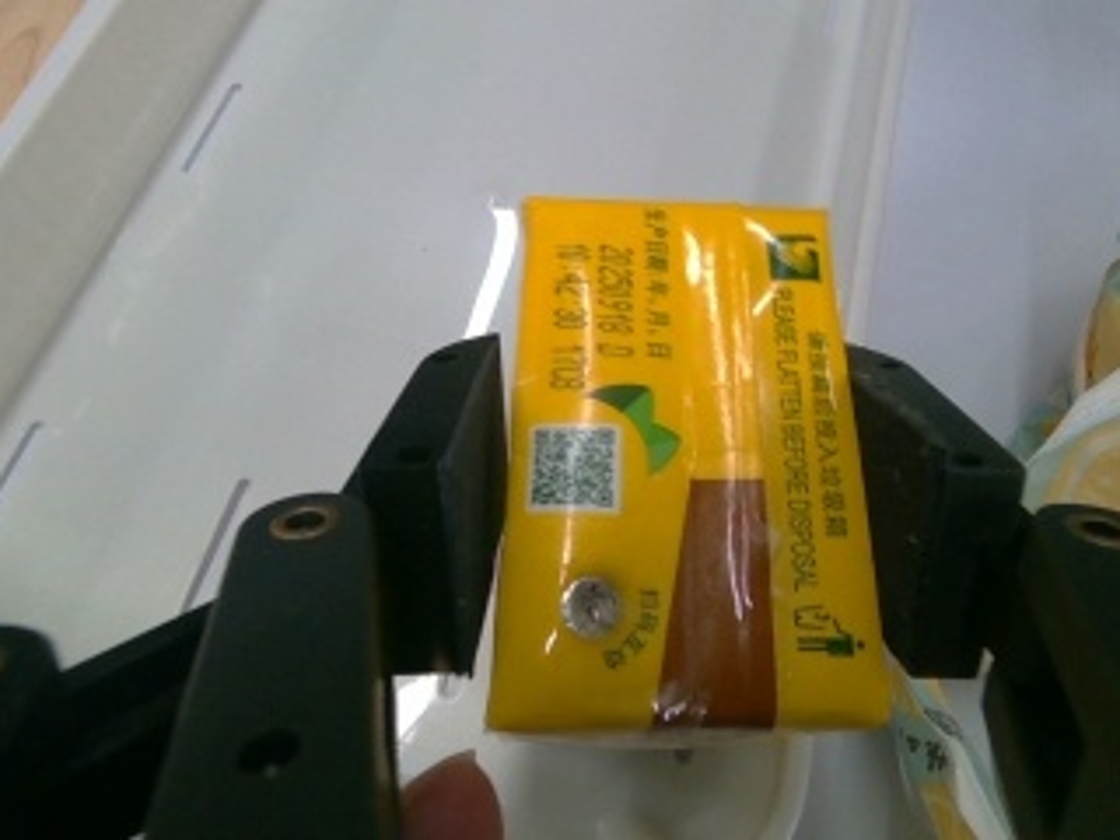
Would a finger opening of 90 mm be too small for the yellow drink carton at pixel [680, 474]? (Y/N) N
In the wrist camera image, does the yellow drink carton at pixel [680, 474] need to be moved right or left to be at the white tray at pixel [215, 264]? left
compared to the white tray at pixel [215, 264], is the yellow drink carton at pixel [680, 474] closer to or farther from the camera? closer
Judging by the image, which way, down or up, should the yellow drink carton at pixel [680, 474] go to reach the white tray at pixel [215, 264]? up
